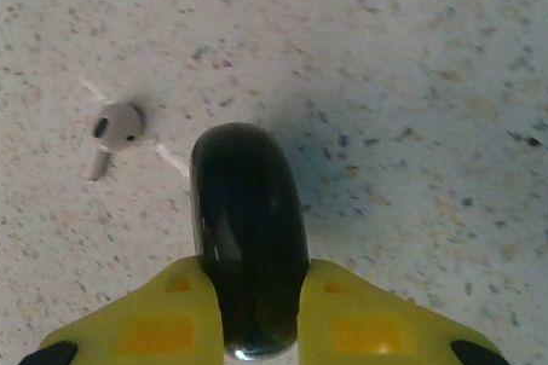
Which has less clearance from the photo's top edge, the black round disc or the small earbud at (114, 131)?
The small earbud.
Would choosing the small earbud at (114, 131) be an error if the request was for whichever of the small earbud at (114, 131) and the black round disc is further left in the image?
No.
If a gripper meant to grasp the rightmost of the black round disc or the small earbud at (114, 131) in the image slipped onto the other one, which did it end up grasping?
The small earbud.
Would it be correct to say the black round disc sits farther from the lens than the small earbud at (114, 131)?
No.
